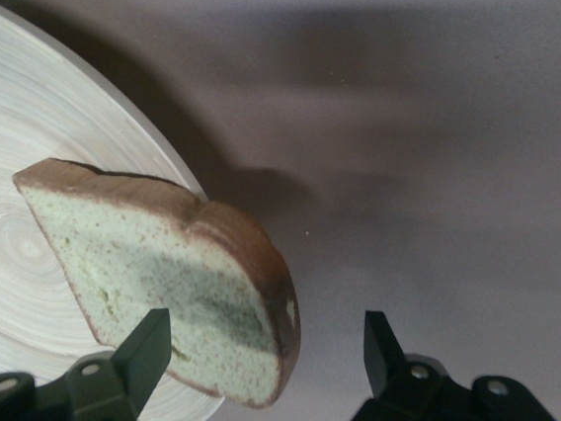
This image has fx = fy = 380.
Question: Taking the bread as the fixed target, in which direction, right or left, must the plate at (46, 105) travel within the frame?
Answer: Right

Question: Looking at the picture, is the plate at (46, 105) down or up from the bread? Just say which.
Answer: Up

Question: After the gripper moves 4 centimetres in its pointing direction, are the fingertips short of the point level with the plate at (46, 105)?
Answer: No

